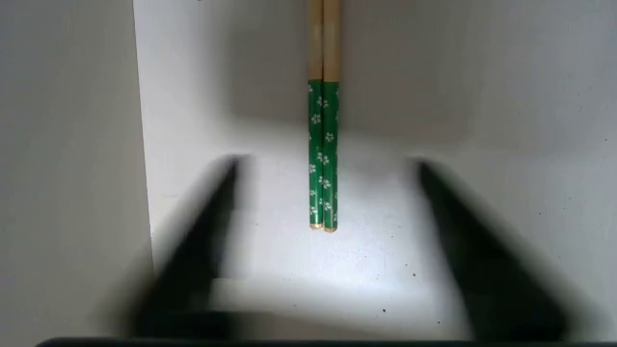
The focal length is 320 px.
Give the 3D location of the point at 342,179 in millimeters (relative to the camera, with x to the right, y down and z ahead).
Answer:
(17, 3, 153)

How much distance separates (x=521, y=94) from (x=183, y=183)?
0.167m

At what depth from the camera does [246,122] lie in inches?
6.09

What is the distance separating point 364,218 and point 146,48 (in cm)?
13.7

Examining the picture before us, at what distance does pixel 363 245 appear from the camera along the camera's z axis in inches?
6.50

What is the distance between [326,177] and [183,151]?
78 mm

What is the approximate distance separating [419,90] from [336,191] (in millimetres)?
59

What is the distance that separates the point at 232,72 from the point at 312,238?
9.3cm

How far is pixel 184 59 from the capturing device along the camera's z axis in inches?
5.94

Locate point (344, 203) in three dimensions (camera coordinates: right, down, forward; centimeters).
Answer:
(1.9, 1.5, 15.8)

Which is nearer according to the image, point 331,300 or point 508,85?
point 508,85

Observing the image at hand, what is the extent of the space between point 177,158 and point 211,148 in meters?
0.022

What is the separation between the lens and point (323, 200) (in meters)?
0.153

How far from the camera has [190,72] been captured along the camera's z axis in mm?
153

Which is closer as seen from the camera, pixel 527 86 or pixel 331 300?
pixel 527 86

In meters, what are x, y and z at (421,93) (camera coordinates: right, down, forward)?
(0.049, -0.035, 0.136)

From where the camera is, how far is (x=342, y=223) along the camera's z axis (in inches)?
6.39

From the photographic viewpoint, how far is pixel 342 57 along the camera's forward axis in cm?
13.6

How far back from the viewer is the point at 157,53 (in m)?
0.152

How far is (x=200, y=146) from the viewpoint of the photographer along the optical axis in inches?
6.44
